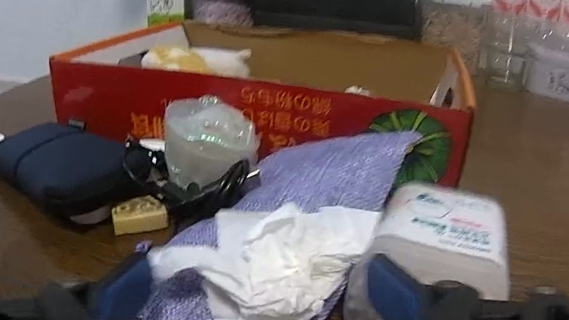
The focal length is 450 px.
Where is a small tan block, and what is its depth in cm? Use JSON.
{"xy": [139, 216], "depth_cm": 25.2}
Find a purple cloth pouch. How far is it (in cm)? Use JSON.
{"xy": [320, 177], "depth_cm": 20.7}
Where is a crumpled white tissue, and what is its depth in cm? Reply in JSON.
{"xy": [284, 261], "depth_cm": 16.4}
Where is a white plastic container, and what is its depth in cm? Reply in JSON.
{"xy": [441, 243], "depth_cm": 17.7}
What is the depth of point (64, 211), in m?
0.239
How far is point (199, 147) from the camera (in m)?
0.262
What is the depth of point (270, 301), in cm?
15.0
